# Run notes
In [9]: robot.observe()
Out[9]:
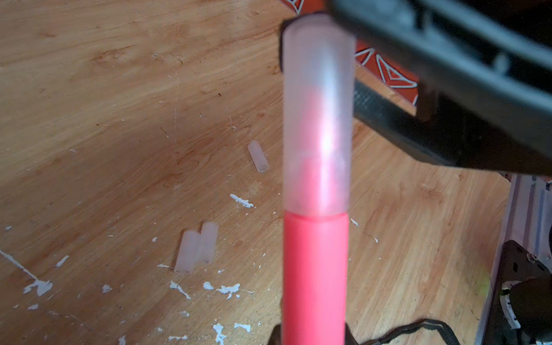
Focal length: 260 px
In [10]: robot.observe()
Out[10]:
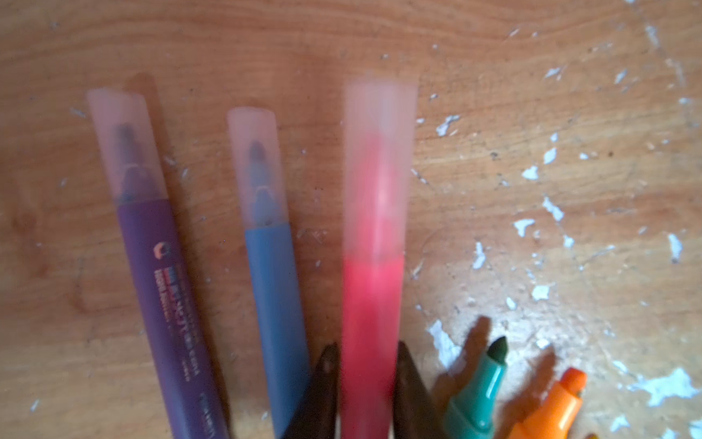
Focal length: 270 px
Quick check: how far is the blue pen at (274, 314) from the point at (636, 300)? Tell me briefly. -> Roughly 123 mm in a straight line.
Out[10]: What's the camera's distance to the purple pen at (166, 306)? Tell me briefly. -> Somewhere near 96 mm.
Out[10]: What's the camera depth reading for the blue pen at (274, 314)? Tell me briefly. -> Depth: 92 mm.
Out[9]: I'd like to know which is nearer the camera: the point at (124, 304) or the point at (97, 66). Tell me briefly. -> The closer one is the point at (124, 304).
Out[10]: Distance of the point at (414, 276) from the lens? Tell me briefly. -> 98 mm or so.
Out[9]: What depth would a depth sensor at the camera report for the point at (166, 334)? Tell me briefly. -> About 225 mm.
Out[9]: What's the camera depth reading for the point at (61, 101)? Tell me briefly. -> About 330 mm from the camera.
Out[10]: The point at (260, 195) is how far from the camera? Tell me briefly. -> Close to 91 mm.
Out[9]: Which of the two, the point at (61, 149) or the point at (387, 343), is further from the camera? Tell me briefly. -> The point at (61, 149) is deeper.
